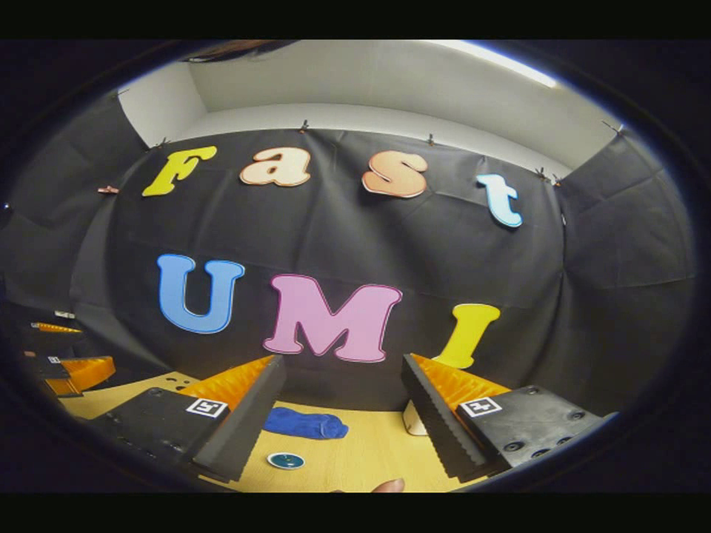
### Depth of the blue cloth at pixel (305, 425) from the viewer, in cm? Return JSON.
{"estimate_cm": 56.2}

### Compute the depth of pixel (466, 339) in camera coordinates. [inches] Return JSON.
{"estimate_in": 25.4}

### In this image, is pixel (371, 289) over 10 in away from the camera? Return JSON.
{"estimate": true}

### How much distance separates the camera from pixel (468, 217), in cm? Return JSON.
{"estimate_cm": 66.5}

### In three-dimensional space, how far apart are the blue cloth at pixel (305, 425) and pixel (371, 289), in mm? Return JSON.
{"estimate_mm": 586}

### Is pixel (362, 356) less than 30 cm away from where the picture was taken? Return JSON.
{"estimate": false}

